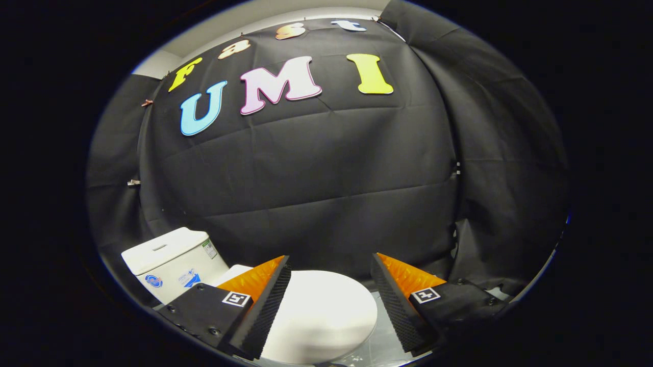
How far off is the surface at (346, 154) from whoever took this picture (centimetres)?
About 60.1 cm from the camera.
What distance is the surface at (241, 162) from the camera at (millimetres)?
592 mm.
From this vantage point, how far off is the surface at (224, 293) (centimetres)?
I'd say 6.1 cm.
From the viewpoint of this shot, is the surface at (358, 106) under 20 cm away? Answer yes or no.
no
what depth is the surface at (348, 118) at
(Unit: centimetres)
Around 58.1 cm.
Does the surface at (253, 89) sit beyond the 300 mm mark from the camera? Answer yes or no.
yes
